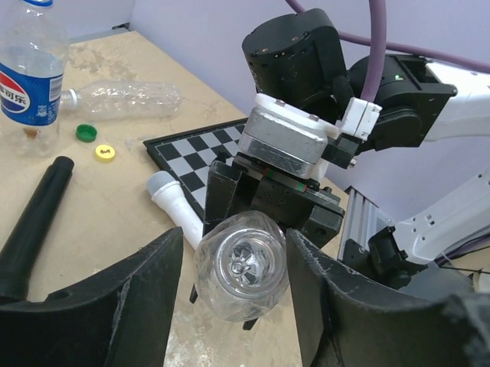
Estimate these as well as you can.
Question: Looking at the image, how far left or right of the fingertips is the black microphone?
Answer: Left 23.5 centimetres

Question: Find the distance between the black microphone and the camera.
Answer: 31.5 centimetres

